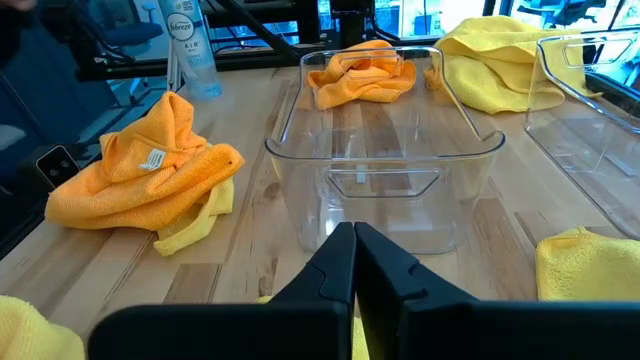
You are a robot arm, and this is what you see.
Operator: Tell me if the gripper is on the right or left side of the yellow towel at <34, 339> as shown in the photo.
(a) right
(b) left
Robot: a
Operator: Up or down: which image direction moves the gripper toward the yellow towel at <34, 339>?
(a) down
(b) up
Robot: a
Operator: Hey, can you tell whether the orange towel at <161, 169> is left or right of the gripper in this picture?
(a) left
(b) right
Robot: a
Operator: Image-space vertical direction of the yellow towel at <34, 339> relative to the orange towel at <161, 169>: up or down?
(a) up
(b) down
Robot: b
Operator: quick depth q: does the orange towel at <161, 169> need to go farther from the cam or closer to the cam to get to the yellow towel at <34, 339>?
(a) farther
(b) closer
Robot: b
